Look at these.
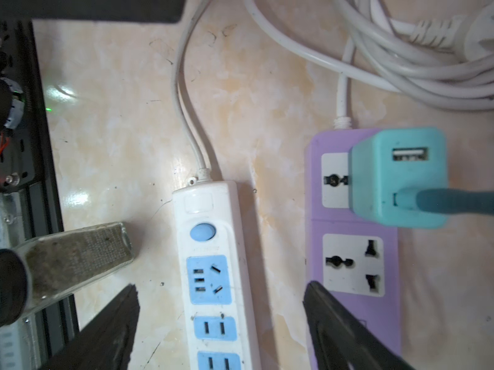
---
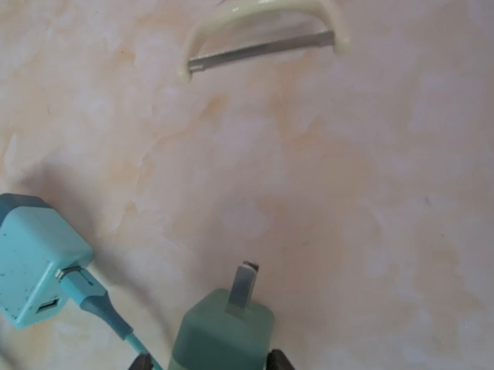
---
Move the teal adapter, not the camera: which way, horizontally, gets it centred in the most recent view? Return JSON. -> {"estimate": "right"}
